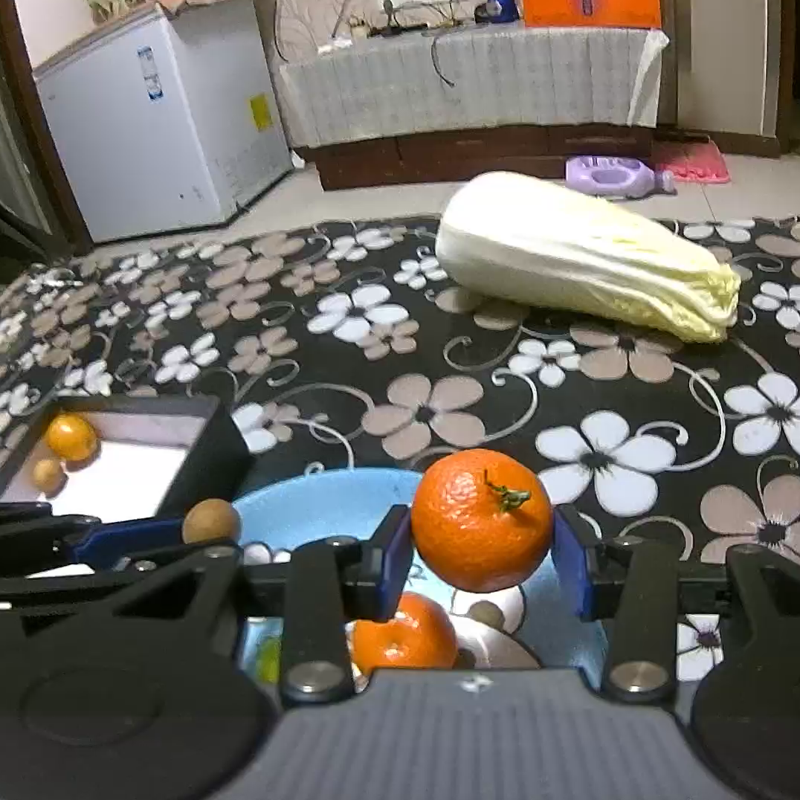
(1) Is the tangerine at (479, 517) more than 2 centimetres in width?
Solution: Yep
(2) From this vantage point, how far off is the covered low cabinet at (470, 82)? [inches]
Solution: 59.8 inches
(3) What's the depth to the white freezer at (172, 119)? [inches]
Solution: 59.8 inches
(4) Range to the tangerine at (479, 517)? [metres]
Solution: 0.130 metres
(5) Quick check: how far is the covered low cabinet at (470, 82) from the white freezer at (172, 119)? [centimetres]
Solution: 101.7 centimetres
